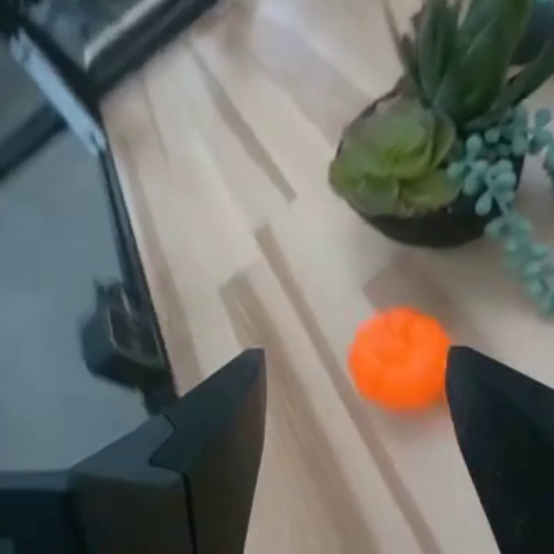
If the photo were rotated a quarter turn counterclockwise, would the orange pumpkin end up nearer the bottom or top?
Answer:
Top.
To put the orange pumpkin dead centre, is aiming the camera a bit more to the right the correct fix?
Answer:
Yes.
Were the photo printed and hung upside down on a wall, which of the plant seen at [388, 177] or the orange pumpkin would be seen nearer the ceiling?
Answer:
The orange pumpkin.
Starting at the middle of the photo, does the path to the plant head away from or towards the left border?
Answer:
Away from.
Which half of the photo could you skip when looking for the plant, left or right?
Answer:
Left.
